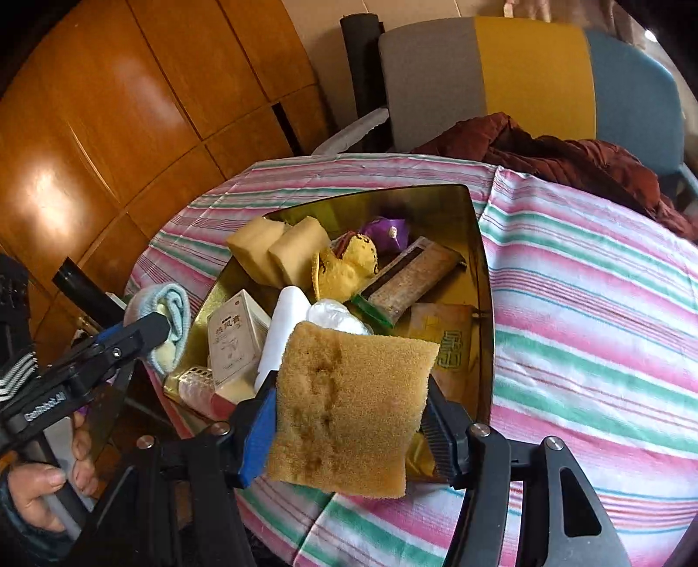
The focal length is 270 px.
Report the depth value at the purple packet at pixel (x=388, y=231). Report lengths in inches.
10.7 in

Could you figure out which of the point at (x=441, y=128) and the snack bar at pixel (x=415, y=275) is farther away?
the point at (x=441, y=128)

Measured from the camera, is the white box at pixel (x=238, y=336) farther than the brown-yellow sponge at pixel (x=349, y=406)? Answer yes or no.
yes

Can you tell how far the yellow cloth at pixel (x=349, y=266) is from the camera, in inches?
10.0 in

Depth of the point at (x=306, y=464) from the viewer, in inches?
3.6 in

How far into the scene is the point at (x=294, y=297), counting from the camera, in inches?
8.3 in

The point at (x=131, y=249) is how far from the camera, in inches?
26.5 in

